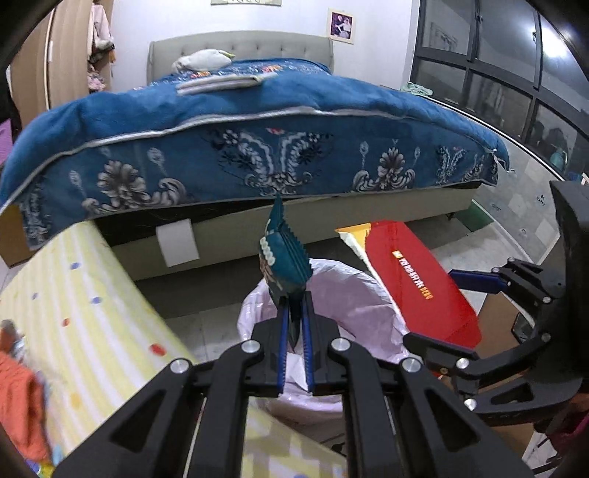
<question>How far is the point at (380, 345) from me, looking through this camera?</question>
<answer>The point at (380, 345) sits about 0.378 m away.</answer>
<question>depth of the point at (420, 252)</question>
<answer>Estimated at 0.185 m.</answer>
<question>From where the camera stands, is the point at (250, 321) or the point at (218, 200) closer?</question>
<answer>Pretty sure it's the point at (250, 321).</answer>
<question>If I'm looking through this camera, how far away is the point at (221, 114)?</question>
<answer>About 0.299 m.</answer>
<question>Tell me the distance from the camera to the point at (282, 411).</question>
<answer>I'd say 0.286 m.</answer>
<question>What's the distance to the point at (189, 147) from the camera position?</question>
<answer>0.318 m from the camera.</answer>
